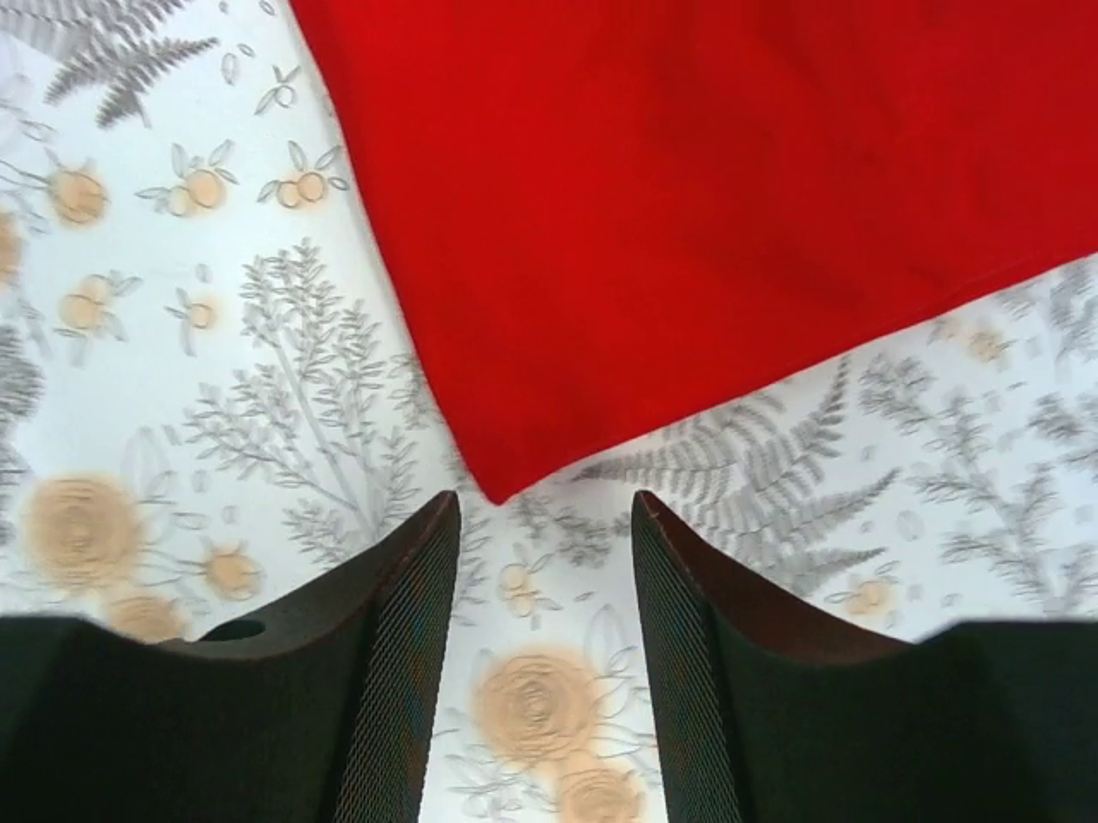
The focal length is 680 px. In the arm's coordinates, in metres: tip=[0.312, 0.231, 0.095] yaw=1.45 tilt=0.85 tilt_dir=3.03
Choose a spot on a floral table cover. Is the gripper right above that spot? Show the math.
Floral table cover: at (223, 424)
Spot straight below the gripper: (550, 470)
Error right in the image ≈ -0.113 m
Error up in the image ≈ 0.016 m
Image right, in the arm's axes = (cos(yaw), sin(yaw)) = (cos(1.45), sin(1.45)) = (0.121, 0.993)
Image up, in the arm's axes = (-sin(yaw), cos(yaw)) = (-0.993, 0.121)
Move = error right × image right + error up × image up = -0.113 × (0.121, 0.993) + 0.016 × (-0.993, 0.121) = (-0.030, -0.110) m
Goal = tip + move = (0.312, 0.231) + (-0.030, -0.110) = (0.282, 0.121) m
Distance to move = √((-0.030)² + (-0.110)²) = 0.114 m
Lined up (within 0.02 m)? 0.114 ≥ 0.02, so no
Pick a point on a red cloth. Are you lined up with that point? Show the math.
Red cloth: at (645, 206)
Spot straight below the gripper: (550, 470)
Error right in the image ≈ 0.032 m
Error up in the image ≈ 0.085 m
Image right, in the arm's axes = (cos(yaw), sin(yaw)) = (cos(1.45), sin(1.45)) = (0.121, 0.993)
Image up, in the arm's axes = (-sin(yaw), cos(yaw)) = (-0.993, 0.121)
Move = error right × image right + error up × image up = 0.032 × (0.121, 0.993) + 0.085 × (-0.993, 0.121) = (-0.081, 0.042) m
Goal = tip + move = (0.312, 0.231) + (-0.081, 0.042) = (0.231, 0.273) m
Distance to move = √((-0.081)² + 0.042²) = 0.091 m
Lined up (within 0.02 m)? 0.091 ≥ 0.02, so no
